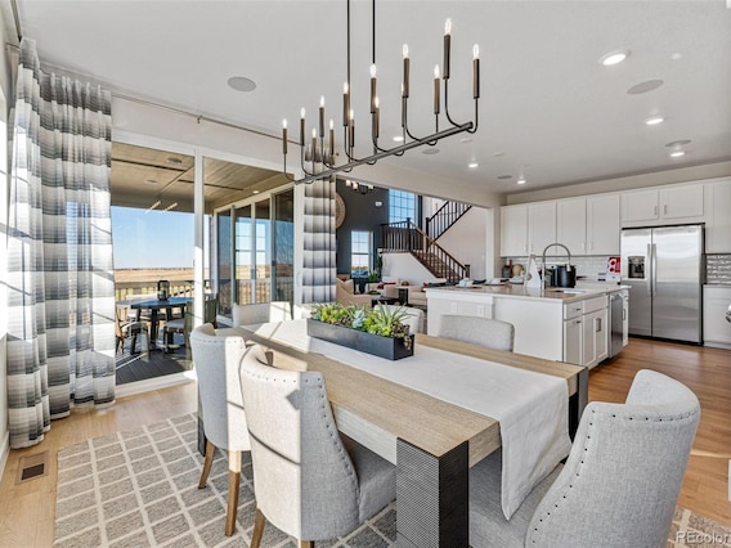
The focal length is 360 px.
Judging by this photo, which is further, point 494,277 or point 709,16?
point 494,277

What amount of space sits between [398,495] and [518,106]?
3.60 m

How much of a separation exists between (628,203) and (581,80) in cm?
390

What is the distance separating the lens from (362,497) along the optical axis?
4.06ft

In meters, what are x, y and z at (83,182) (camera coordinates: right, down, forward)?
(-2.22, -0.72, 2.73)

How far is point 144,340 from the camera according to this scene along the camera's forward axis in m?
3.97

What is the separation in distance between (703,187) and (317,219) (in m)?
5.53

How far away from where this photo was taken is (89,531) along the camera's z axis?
160 centimetres

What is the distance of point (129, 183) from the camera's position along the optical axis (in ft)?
10.7

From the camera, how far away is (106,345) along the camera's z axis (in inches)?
113

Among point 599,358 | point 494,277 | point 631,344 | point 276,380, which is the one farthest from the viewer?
point 494,277

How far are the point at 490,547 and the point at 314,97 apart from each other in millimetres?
3301

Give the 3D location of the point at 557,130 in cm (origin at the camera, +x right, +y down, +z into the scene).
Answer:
(213, -160, 416)

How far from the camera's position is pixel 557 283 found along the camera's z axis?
194 inches

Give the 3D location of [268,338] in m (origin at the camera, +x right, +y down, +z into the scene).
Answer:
(-0.60, 0.40, 2.19)

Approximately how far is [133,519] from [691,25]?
4202mm

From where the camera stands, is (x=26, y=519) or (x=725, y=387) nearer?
(x=26, y=519)

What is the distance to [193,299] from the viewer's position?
11.6ft

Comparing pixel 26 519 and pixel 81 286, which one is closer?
pixel 26 519

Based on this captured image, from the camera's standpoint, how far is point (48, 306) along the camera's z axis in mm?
2581

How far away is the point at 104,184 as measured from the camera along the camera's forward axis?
2.82 m

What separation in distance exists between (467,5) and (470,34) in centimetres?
28

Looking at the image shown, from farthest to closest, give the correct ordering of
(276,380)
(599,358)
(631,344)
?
(631,344) > (599,358) > (276,380)
